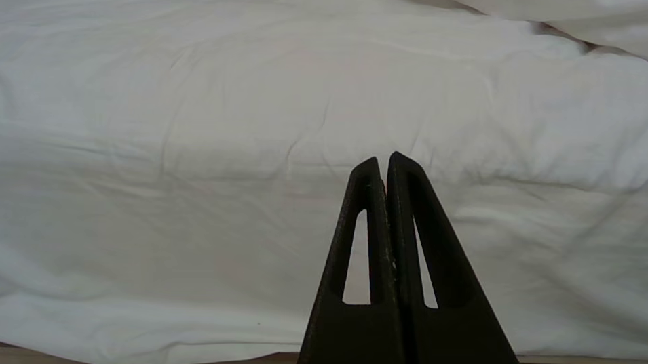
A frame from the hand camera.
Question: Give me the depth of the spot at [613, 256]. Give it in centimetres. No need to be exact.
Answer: 40 cm

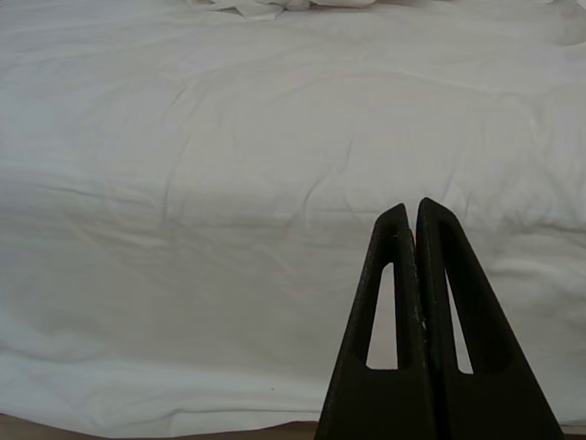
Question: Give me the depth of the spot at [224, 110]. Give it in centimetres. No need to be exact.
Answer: 43 cm

